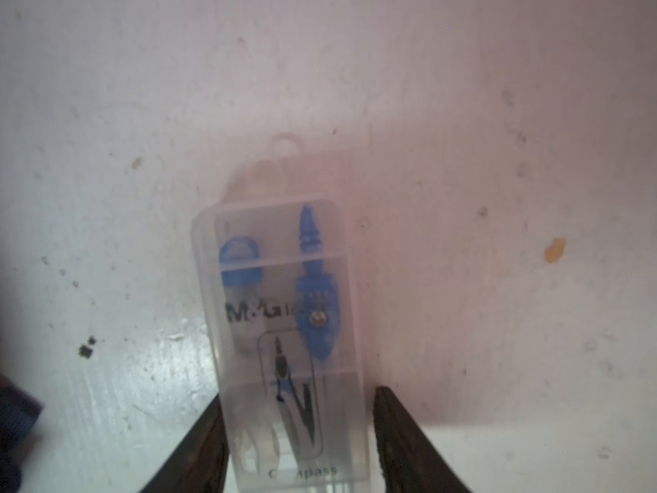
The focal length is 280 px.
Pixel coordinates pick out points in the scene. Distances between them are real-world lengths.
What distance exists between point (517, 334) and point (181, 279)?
0.373 feet

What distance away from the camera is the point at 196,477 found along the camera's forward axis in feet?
0.208

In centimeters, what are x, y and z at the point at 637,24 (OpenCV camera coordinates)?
(8.7, -5.8, 8.4)

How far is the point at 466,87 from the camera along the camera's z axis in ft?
0.273

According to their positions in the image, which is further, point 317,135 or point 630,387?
point 630,387

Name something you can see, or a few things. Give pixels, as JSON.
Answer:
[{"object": "clear compass case", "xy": [280, 299]}]

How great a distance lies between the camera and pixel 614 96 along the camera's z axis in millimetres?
87

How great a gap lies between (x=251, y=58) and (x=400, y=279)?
0.251ft

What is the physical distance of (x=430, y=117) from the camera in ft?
0.275

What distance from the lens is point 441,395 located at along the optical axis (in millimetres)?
102

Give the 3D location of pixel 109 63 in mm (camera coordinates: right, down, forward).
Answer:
(-61, -48, 73)

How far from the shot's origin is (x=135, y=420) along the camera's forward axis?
9.4 cm

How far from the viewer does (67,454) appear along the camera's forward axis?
0.307ft

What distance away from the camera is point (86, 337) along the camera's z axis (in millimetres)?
86

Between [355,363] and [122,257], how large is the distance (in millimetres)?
80

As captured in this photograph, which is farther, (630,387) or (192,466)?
(630,387)

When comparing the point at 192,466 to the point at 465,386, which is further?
the point at 465,386

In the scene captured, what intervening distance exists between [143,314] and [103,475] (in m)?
0.063
